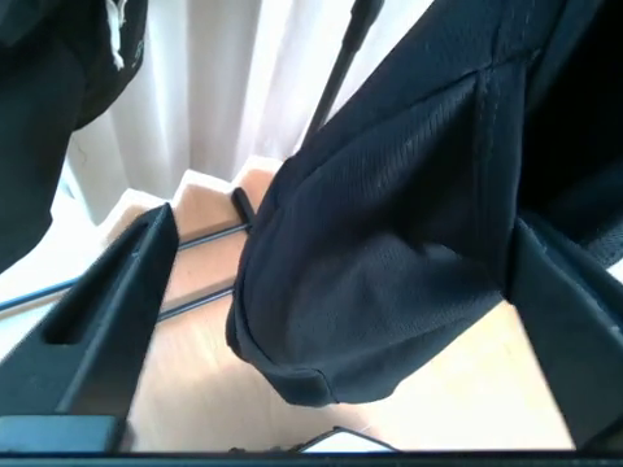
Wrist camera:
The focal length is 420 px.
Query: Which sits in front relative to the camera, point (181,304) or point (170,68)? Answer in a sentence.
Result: The closer one is point (170,68).
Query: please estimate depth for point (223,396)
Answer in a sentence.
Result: The depth is 103.1 centimeters.
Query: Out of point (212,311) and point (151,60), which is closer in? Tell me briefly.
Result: Going with point (151,60).
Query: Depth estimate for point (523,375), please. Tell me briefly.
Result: About 127.1 centimeters.
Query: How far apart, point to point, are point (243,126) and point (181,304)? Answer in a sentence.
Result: My estimate is 49.1 centimeters.
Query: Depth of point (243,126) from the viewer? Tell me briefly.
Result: 102.6 centimeters.
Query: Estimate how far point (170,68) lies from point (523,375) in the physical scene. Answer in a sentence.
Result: It comes to 127.4 centimeters.
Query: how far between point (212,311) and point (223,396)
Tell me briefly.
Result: Best guess: 21.8 centimeters.
